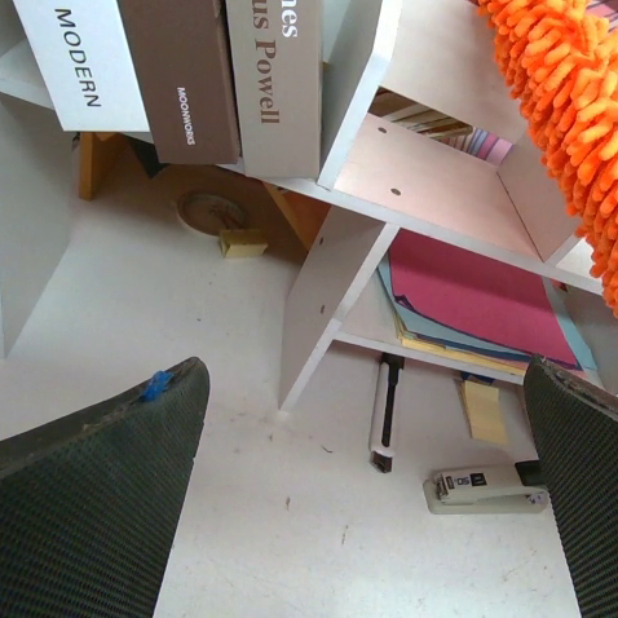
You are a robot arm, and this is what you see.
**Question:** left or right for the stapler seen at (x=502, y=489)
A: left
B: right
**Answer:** B

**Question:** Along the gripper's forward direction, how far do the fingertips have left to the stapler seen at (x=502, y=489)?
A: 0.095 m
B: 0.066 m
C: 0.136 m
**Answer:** A

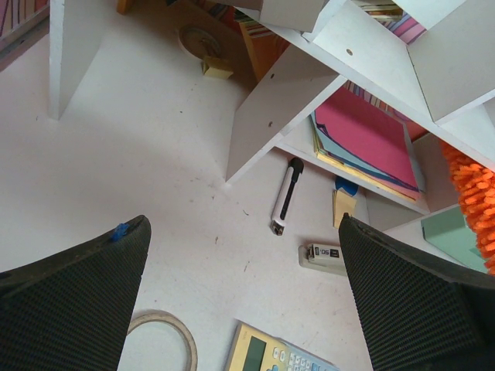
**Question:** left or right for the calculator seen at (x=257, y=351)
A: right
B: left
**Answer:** A

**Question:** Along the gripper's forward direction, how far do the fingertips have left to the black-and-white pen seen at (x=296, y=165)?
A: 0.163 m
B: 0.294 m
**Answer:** B

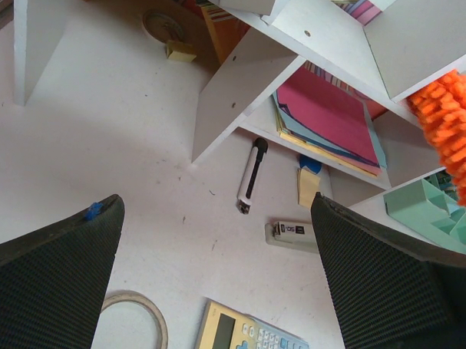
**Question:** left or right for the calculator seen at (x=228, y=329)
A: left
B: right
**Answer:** B

